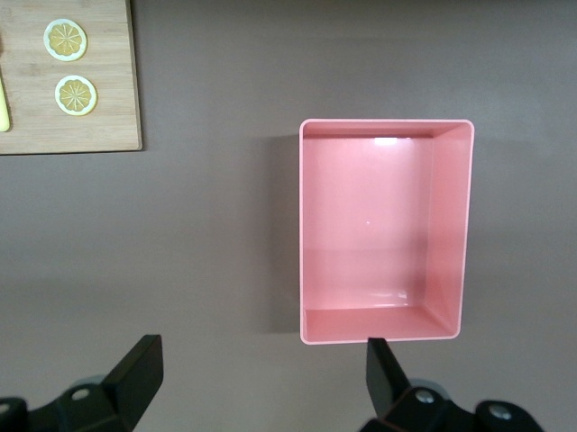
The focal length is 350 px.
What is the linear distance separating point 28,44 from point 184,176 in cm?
29.0

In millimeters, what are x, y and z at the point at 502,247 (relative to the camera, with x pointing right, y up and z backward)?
(372, -52, -608)

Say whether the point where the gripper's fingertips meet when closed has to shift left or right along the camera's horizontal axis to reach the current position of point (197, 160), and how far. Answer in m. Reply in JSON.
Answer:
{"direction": "left", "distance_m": 0.138}

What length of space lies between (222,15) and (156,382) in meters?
0.541

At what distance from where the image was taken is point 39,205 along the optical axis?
0.553m

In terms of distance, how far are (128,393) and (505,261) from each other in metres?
0.659

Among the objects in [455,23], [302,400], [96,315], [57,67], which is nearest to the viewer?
[57,67]

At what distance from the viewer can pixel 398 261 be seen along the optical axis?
0.604 meters

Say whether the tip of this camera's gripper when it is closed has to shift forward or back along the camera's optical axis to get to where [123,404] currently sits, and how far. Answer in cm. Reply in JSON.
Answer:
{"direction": "back", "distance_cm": 4.9}

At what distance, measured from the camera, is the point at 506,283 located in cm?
61.9

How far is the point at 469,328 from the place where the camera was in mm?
628

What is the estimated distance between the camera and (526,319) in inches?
24.84

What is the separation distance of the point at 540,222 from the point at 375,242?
29.5cm

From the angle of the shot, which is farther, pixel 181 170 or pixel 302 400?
pixel 302 400

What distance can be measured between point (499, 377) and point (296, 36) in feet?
2.309

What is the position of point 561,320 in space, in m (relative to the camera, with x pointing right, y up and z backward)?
(0.497, -0.190, -0.635)

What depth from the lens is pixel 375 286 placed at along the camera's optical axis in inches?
23.94

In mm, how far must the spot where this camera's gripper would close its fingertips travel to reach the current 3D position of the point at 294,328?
465

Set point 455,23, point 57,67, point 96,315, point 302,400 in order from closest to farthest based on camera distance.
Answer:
point 57,67
point 455,23
point 96,315
point 302,400

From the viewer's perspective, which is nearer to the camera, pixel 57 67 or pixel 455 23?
pixel 57 67

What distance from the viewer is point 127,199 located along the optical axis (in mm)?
560

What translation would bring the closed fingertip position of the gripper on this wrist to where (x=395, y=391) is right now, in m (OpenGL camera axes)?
(0.045, 0.003, 0.051)

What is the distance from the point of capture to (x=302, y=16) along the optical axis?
53.5cm

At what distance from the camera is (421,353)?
629 millimetres

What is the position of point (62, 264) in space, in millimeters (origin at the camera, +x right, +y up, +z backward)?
(-376, -77, -569)

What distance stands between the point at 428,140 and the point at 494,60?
164mm

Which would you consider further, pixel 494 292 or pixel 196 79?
pixel 494 292
